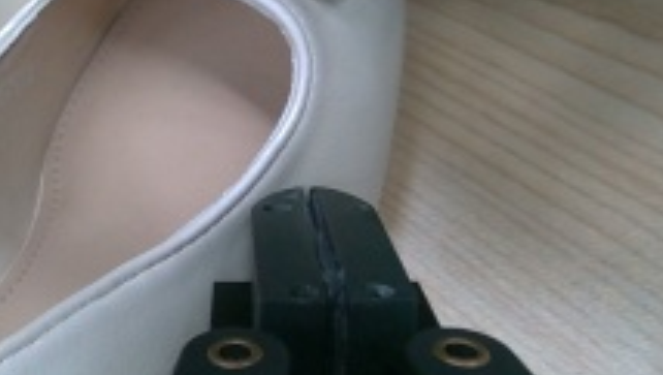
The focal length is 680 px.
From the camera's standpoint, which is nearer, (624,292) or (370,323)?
(370,323)

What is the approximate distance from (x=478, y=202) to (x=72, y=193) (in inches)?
3.48

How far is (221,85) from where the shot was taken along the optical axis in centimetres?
15.4

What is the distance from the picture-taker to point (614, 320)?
0.406ft

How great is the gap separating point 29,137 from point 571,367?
0.121 metres

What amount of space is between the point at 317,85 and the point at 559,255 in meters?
0.055

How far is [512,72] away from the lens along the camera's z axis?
0.144m

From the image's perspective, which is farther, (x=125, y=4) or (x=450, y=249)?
(x=125, y=4)

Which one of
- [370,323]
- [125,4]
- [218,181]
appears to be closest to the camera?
[370,323]

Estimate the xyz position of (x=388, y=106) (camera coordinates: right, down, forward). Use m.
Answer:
(0.011, -0.016, 0.138)

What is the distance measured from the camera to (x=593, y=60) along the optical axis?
0.467ft

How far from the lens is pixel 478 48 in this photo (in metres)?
0.147

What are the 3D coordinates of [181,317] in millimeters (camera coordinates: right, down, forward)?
(-22, 19, 96)

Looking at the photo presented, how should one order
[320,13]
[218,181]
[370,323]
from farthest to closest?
[218,181] → [320,13] → [370,323]

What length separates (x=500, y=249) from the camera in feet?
0.431

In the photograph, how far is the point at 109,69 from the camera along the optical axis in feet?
0.528

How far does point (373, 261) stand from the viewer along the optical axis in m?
0.086

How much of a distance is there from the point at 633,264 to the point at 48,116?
12.8 cm

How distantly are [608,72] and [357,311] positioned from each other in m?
0.090

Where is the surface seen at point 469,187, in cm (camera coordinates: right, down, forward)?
(2.7, 0.0, 13.7)

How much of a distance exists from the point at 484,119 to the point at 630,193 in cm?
3.0

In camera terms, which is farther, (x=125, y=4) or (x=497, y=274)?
(x=125, y=4)

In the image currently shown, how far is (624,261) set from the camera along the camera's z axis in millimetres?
127
